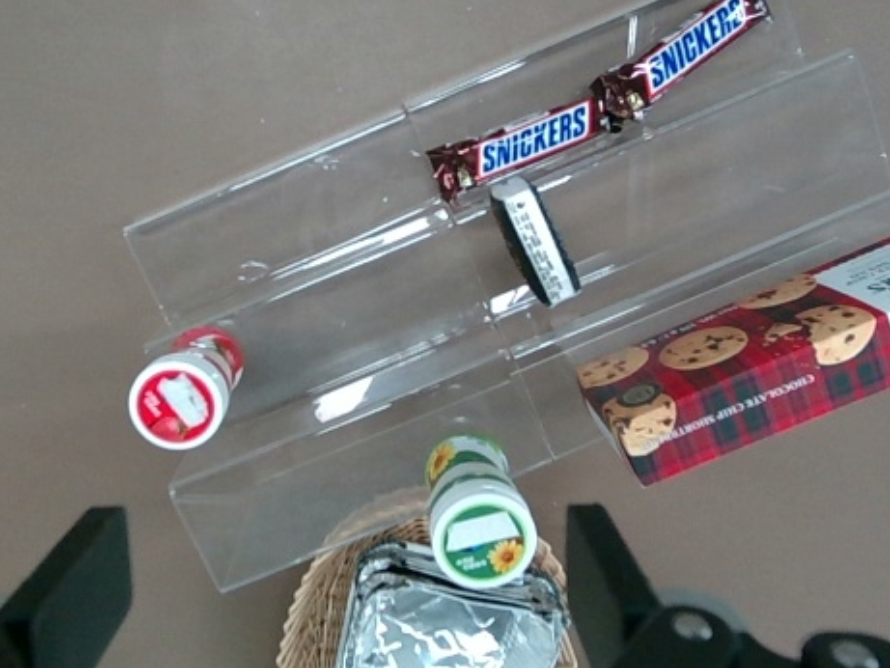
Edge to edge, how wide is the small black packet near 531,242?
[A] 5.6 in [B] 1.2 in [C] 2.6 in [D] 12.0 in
[B]
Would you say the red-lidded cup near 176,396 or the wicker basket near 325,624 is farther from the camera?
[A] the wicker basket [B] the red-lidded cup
[A]
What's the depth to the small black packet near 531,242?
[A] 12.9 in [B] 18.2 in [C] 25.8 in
[B]
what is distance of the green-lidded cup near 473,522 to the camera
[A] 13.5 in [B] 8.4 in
[A]
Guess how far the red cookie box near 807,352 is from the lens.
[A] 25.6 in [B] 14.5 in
[B]
